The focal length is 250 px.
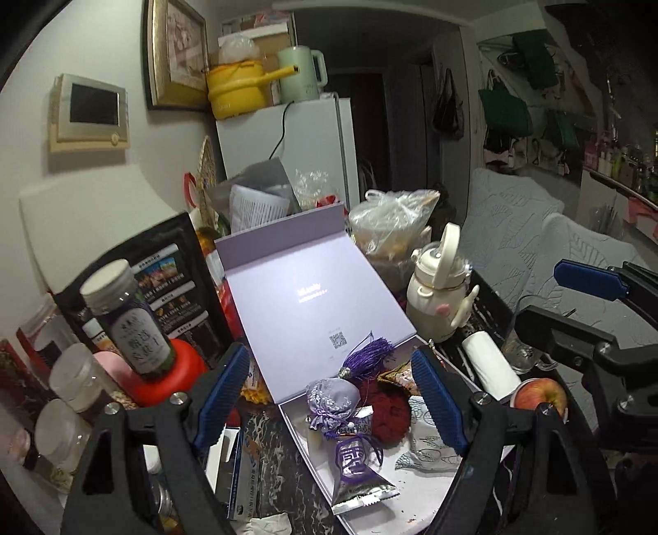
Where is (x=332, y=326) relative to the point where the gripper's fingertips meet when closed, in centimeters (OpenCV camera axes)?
(0.7, 3.1, 21.6)

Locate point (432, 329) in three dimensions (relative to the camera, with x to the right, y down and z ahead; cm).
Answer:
(16.6, 8.0, 36.8)

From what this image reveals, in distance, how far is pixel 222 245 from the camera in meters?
0.356

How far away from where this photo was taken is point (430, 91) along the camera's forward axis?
209.0 centimetres

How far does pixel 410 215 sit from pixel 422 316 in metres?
0.182

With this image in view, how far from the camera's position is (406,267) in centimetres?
47.7

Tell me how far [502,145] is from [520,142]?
230mm

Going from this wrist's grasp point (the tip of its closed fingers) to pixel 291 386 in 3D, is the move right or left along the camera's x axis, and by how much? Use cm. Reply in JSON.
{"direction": "left", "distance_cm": 4.5}

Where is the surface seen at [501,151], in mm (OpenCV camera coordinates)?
(1268, -927, 1350)

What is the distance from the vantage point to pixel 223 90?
64.0cm

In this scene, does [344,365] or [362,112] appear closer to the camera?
[344,365]

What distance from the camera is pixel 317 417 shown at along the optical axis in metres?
0.243

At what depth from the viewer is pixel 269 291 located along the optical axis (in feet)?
1.208

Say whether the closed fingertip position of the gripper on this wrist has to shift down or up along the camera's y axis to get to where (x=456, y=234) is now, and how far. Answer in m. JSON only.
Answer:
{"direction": "up", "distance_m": 0.094}

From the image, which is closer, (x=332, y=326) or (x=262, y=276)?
(x=332, y=326)

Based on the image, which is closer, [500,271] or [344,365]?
[344,365]

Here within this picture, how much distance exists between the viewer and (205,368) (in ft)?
0.843

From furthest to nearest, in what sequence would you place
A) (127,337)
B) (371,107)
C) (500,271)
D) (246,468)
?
(371,107) > (500,271) > (246,468) > (127,337)

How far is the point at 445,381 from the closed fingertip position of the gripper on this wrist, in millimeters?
66

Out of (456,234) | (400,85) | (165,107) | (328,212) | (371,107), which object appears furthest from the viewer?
(371,107)

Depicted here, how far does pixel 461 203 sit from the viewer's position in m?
1.910

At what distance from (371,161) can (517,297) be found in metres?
3.384

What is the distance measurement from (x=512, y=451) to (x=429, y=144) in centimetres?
303.0

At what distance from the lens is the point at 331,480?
234 millimetres

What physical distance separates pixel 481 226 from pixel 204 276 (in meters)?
0.881

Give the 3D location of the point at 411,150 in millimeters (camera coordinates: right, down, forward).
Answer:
(1108, -1690, 2886)

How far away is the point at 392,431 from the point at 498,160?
6.241ft
